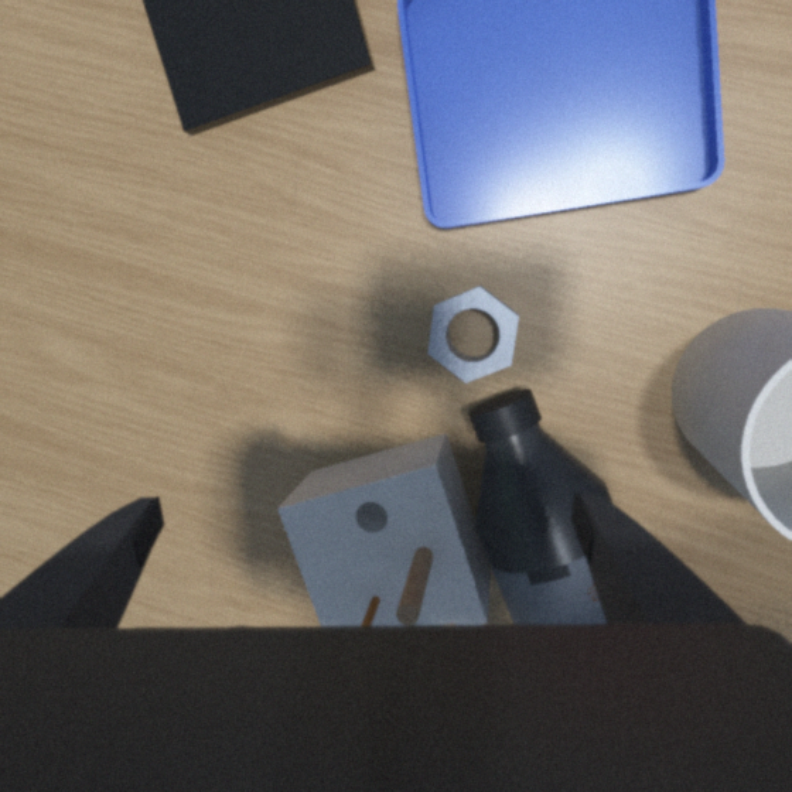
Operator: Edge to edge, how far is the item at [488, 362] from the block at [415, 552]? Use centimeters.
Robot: 3
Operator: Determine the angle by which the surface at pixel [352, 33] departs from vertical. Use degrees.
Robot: 89
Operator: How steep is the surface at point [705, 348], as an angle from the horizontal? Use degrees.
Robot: 90
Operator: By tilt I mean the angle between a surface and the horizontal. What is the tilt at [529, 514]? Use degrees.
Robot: 29
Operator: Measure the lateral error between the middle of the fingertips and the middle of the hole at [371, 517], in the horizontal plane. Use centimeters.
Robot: 5
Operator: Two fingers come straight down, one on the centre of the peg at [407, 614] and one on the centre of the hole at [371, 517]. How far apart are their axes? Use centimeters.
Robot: 3
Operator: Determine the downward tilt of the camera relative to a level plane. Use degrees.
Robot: 76
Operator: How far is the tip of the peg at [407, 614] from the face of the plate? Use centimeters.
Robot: 5
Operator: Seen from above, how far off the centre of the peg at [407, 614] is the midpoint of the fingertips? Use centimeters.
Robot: 6
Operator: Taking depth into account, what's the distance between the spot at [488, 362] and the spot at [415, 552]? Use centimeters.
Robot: 9
